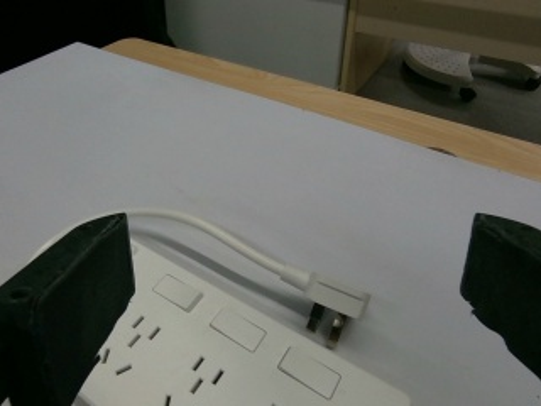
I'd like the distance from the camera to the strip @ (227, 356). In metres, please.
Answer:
0.190 metres.
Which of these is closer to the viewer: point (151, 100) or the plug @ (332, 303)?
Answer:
The plug @ (332, 303).
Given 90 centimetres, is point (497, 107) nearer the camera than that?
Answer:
No.
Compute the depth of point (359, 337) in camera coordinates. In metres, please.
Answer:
0.223 metres.
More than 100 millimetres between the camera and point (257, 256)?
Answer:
Yes.
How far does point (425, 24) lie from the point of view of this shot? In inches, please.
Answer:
48.7 inches.
